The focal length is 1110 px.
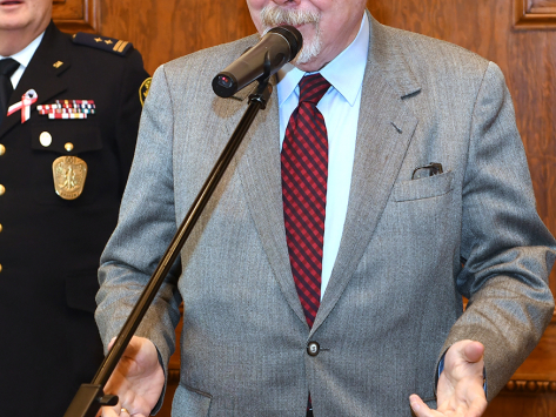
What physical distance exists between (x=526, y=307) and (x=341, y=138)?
39 centimetres

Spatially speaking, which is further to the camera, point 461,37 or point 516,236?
point 461,37

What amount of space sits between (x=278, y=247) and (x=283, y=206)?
0.08m

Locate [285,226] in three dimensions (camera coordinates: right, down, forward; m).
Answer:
(0.01, 0.03, 1.75)

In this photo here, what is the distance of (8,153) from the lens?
9.23ft

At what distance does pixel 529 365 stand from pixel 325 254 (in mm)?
1697

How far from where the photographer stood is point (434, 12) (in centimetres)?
323

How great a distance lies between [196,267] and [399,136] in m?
0.38

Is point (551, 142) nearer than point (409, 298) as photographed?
No

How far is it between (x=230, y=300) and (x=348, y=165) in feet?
0.93

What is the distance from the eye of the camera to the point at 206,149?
5.87ft

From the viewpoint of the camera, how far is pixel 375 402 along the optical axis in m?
1.73

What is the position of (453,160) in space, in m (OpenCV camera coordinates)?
(0.28, -0.08, 1.76)

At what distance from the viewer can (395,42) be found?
1.89 m

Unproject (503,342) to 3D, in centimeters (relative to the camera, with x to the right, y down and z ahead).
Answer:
(33, 20, 165)

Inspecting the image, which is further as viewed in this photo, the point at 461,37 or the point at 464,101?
the point at 461,37

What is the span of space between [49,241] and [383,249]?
1.29 metres

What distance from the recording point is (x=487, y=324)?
166cm

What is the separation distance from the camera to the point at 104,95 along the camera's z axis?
288cm

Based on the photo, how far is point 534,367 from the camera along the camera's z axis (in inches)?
128

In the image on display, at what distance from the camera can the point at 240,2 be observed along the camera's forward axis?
3338mm
